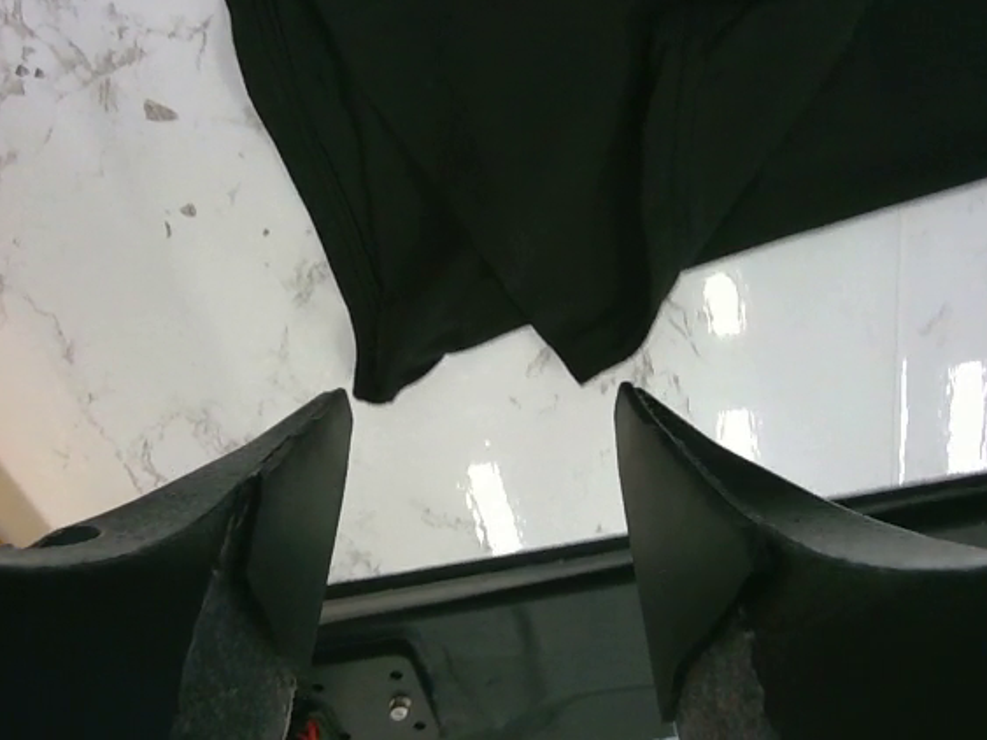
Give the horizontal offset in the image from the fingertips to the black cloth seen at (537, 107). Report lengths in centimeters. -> The lateral offset of the black cloth seen at (537, 107) from the gripper fingertips is 1.8cm right.
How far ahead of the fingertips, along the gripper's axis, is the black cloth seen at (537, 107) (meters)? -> The gripper's remaining advance to be level with the black cloth seen at (537, 107) is 0.110m.
